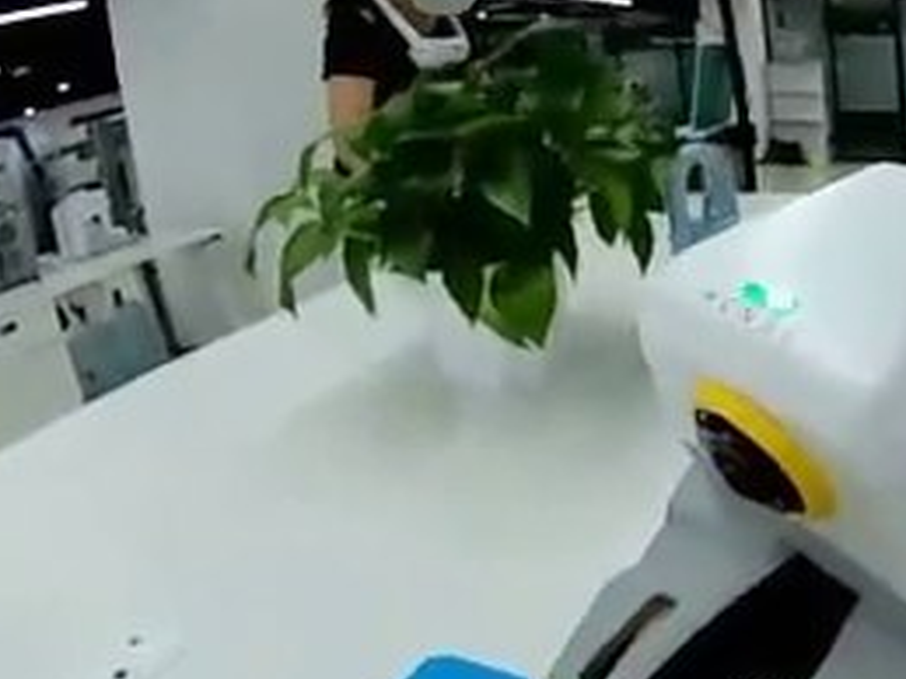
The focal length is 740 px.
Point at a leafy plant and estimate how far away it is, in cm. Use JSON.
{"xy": [459, 187], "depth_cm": 57.2}
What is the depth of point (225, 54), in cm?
263.1
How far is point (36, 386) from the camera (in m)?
2.235
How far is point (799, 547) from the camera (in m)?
0.136
